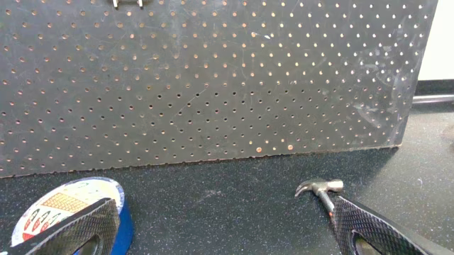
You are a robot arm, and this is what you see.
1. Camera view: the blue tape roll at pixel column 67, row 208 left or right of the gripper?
left
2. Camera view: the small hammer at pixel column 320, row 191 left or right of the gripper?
right
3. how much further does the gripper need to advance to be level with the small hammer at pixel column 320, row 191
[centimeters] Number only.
15.0
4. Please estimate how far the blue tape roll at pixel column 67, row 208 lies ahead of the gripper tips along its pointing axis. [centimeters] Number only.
9.1
